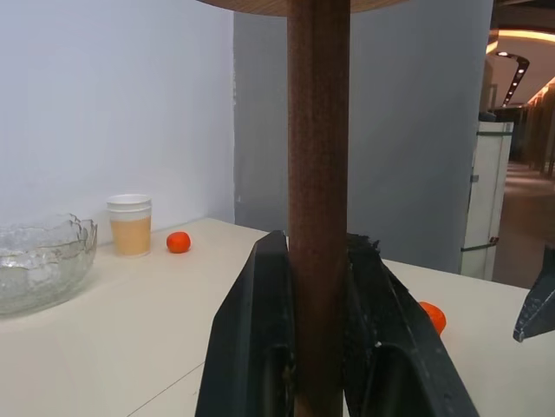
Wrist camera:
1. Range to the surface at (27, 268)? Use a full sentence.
The estimated depth of the surface at (27, 268) from the camera is 41.4 cm.
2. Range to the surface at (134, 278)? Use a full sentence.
The estimated depth of the surface at (134, 278) from the camera is 51.0 cm.
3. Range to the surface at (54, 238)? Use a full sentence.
The estimated depth of the surface at (54, 238) from the camera is 54.5 cm.
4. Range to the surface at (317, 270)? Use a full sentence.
The estimated depth of the surface at (317, 270) from the camera is 6.8 cm.
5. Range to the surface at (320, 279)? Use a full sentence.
The estimated depth of the surface at (320, 279) from the camera is 6.8 cm.
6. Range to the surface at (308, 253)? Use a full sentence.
The estimated depth of the surface at (308, 253) from the camera is 6.8 cm.
